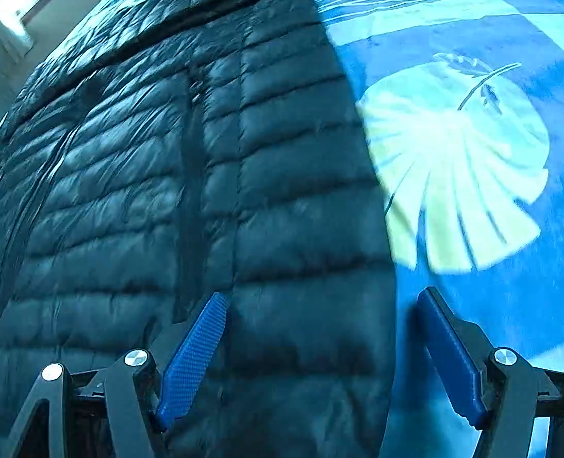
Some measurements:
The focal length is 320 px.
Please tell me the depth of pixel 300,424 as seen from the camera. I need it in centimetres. about 9.3 centimetres
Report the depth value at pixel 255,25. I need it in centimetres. about 22.3 centimetres
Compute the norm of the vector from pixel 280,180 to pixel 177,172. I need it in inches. about 2.5 inches
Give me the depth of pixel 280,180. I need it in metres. about 0.139 metres
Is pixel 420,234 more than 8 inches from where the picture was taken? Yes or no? no
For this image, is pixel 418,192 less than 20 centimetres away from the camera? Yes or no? yes
